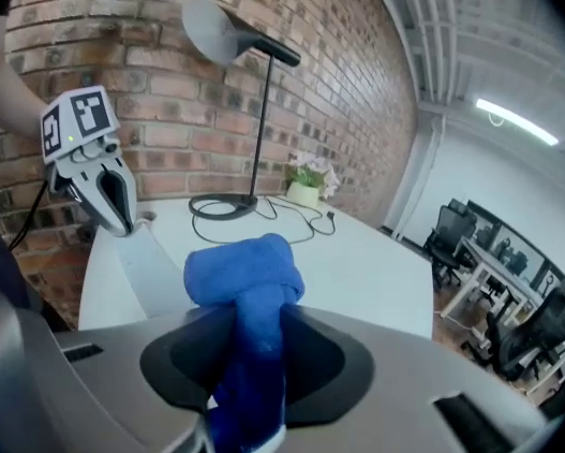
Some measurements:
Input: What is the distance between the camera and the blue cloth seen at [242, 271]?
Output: About 10.2 centimeters
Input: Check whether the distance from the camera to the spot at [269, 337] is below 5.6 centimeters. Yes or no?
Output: No
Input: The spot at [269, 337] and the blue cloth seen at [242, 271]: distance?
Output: About 4.8 centimeters
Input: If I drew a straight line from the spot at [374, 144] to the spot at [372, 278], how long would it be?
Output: About 129.3 centimeters
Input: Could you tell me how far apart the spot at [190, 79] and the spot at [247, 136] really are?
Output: About 22.8 centimeters
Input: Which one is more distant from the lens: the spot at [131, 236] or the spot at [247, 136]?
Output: The spot at [247, 136]
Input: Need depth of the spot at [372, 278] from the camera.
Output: About 32.2 centimeters
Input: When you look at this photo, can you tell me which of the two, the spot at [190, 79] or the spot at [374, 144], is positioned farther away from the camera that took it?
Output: The spot at [374, 144]
